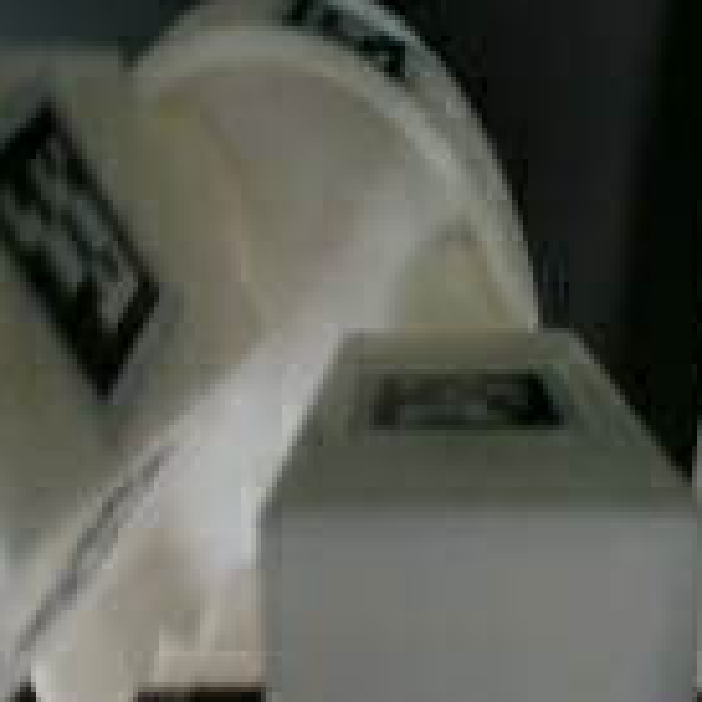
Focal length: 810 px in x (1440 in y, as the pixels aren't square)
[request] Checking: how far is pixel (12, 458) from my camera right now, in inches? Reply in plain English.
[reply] From the viewpoint of this photo, pixel (12, 458) is 2.9in away.
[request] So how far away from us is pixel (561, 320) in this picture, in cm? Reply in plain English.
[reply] From the lens, pixel (561, 320) is about 16.0cm away.
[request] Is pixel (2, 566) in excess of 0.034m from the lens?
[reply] yep
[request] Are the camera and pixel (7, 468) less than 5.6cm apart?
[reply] nope
